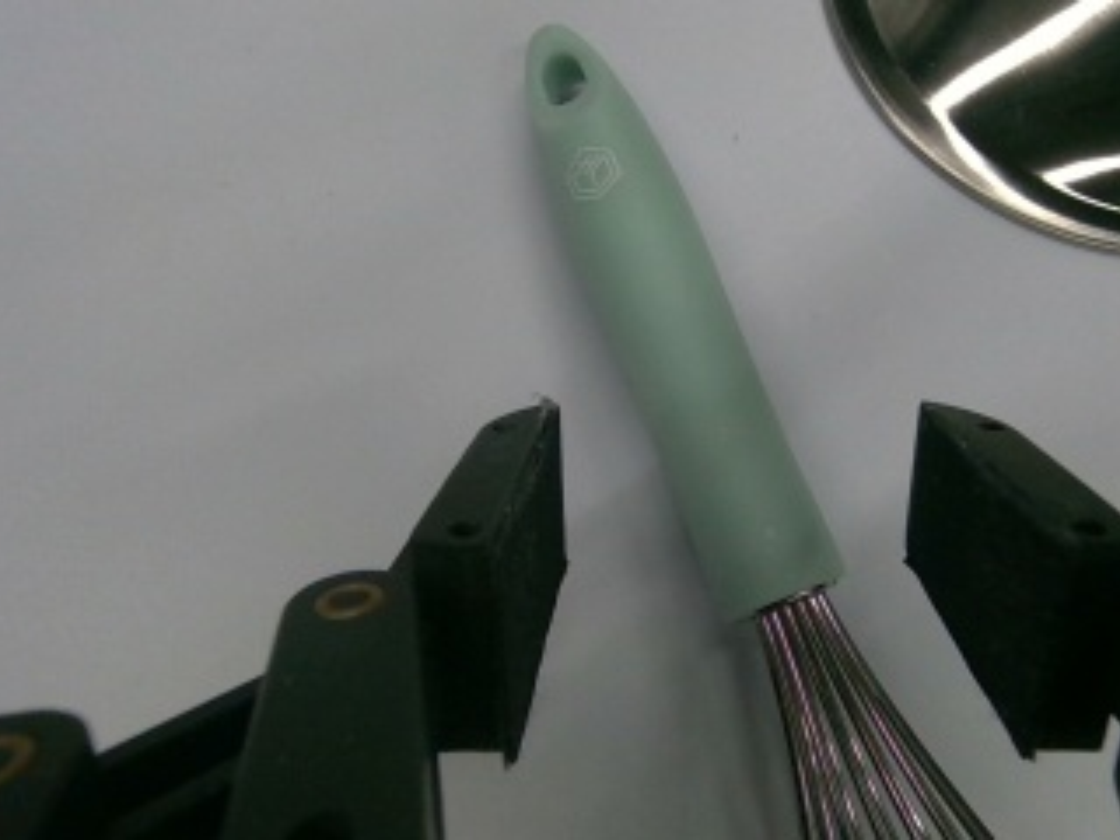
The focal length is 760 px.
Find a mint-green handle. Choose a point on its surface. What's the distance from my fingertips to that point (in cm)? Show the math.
Where the fingertips would meet: pixel (723, 471), depth ≈ 11.4 cm
Mint-green handle: pixel (645, 267), depth ≈ 13.6 cm
Ahead = object depth - fingertip depth = 13.6 - 11.4 = 2.2 cm
Right of the fingertips ≈ -1.2 cm
Down from the fingertips ≈ -3.5 cm
Straight-line distance = sqrt(ahead^2 + right^2 + down^2) = sqrt(2.2^2 + (-1.2)^2 + (-3.5)^2) = 4.3 cm
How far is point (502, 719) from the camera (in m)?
0.074
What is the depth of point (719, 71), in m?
0.174
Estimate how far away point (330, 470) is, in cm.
14.8
